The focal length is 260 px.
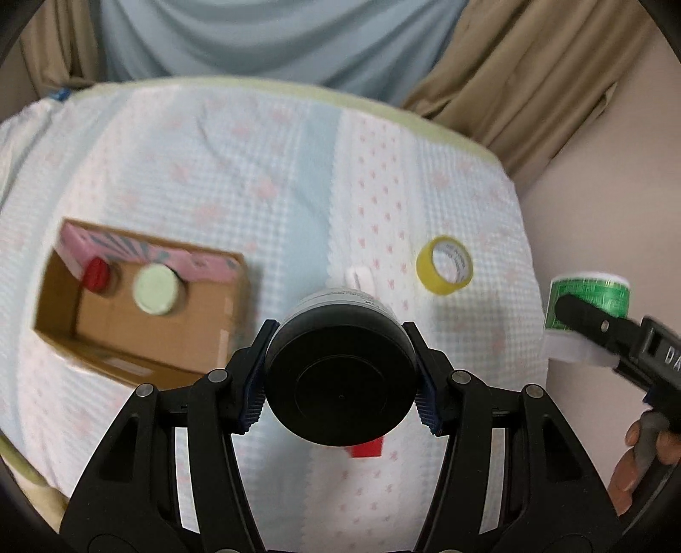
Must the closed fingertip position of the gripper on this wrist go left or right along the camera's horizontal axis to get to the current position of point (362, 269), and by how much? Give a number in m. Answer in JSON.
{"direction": "right", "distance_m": 0.037}

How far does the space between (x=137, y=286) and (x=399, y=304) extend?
39.5 centimetres

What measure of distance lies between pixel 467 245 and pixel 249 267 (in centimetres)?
41.4

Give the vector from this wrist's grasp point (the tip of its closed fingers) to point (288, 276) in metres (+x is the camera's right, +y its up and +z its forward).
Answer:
(-0.076, 0.019, 0.253)

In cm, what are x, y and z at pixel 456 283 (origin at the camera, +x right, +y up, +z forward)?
(19.5, -3.0, 40.6)

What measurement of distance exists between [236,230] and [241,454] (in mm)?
336

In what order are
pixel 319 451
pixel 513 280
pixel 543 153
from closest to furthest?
pixel 319 451 → pixel 513 280 → pixel 543 153

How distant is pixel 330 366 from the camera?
3.22 inches

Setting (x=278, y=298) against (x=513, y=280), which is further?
(x=513, y=280)

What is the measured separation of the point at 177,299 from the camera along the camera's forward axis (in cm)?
29.8

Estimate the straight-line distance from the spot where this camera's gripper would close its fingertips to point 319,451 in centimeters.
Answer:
27.6

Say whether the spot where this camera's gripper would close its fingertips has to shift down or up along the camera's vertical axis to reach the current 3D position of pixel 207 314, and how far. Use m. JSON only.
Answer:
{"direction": "down", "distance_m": 0.032}

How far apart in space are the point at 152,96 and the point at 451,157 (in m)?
0.84

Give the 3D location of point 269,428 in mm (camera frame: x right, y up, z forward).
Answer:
(-94, -218, 293)

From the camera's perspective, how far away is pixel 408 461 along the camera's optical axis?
0.31m

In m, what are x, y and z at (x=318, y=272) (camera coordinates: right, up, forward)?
(-0.033, -0.010, 0.397)

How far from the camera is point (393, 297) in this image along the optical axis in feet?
1.34

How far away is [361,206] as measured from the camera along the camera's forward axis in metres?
0.46

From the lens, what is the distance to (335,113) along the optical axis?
55.0 centimetres

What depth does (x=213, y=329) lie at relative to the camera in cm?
32.2

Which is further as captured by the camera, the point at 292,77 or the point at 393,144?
the point at 292,77

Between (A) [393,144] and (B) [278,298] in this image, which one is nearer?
(B) [278,298]

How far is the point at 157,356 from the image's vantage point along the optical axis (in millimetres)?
284

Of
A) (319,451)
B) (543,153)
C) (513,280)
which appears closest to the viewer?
(319,451)

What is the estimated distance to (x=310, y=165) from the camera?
47.5 cm

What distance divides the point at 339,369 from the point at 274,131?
1.759ft

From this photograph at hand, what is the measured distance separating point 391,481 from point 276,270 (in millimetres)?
371
